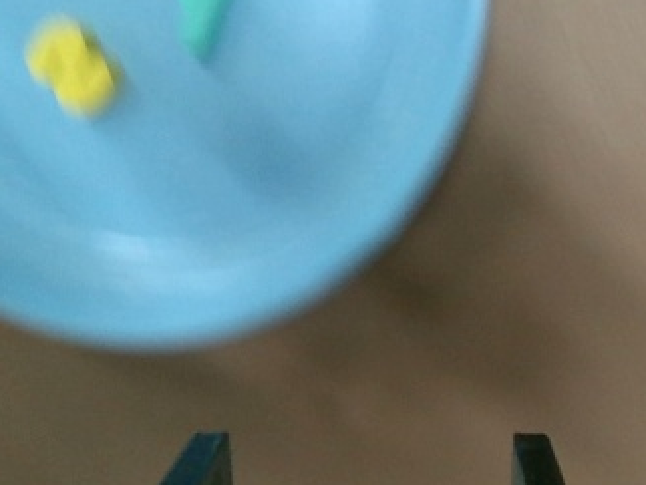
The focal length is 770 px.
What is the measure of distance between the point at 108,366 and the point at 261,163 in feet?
0.28

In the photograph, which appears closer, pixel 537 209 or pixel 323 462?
pixel 537 209

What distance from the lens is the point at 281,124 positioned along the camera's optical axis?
0.712 feet

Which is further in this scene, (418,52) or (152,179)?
(152,179)

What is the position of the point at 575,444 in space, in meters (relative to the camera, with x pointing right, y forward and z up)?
(0.075, 0.225, -0.060)

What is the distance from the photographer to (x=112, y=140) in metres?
0.23

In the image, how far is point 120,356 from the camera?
0.835 feet

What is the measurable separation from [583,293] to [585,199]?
2.7 cm

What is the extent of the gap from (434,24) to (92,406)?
0.16 metres

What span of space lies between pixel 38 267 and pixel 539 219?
143 mm

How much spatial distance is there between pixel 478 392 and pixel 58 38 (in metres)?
0.16

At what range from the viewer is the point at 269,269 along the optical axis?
213 millimetres

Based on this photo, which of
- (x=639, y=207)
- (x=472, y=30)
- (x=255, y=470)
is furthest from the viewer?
(x=255, y=470)

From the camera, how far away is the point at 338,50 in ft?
0.68

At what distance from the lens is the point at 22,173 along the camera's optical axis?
23.7 centimetres

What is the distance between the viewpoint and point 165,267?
227 mm

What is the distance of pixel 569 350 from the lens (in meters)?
0.22

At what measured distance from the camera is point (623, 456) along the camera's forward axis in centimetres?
22.3

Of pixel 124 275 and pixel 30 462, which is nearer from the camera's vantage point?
pixel 124 275

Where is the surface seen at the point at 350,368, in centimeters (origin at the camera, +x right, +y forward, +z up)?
(0.9, 23.6, -3.8)

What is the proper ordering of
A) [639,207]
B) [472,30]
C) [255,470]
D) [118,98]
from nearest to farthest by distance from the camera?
[472,30] → [639,207] → [118,98] → [255,470]

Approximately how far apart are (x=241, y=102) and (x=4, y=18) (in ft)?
0.24

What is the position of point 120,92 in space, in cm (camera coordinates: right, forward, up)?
(-5.8, 22.7, 4.3)
